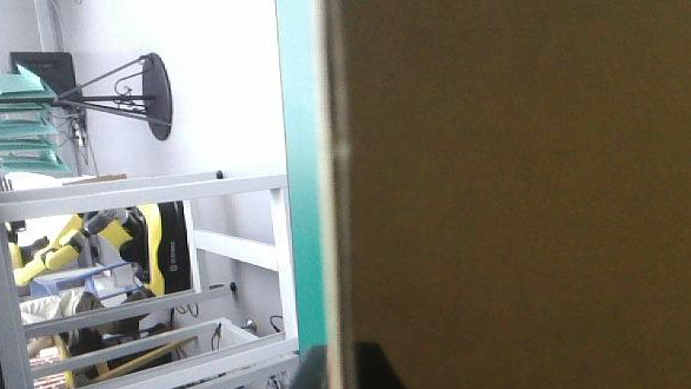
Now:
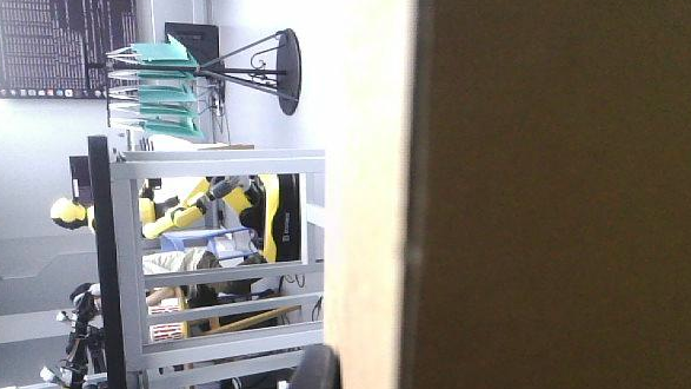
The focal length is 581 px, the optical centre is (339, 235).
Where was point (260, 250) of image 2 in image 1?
[146, 284]
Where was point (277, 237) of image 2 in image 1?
[163, 268]
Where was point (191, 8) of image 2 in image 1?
[38, 36]
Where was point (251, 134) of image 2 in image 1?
[121, 164]
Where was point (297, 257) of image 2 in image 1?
[188, 286]
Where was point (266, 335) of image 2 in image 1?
[164, 372]
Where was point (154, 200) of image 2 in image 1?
[19, 244]
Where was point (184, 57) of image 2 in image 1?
[38, 87]
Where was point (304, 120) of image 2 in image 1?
[179, 145]
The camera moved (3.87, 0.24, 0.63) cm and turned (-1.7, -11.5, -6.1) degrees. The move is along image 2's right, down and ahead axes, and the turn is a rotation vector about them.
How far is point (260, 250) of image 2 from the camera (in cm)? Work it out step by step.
Same point in image 1: (146, 284)
Lens distortion: small
With the camera's turn undone = (146, 284) rotated by (1.7, 11.5, 6.1) degrees = (266, 251)
Parallax in x = 266 − 260 = 6 px, too small to triangulate
Depth by eye ≈ 354.6 cm
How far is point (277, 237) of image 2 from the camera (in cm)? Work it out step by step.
Same point in image 1: (163, 268)
Lens distortion: small
With the camera's turn undone = (163, 268) rotated by (1.7, 11.5, 6.1) degrees = (283, 238)
Parallax in x = 283 − 277 = 6 px, too small to triangulate
Depth by eye ≈ 344.5 cm
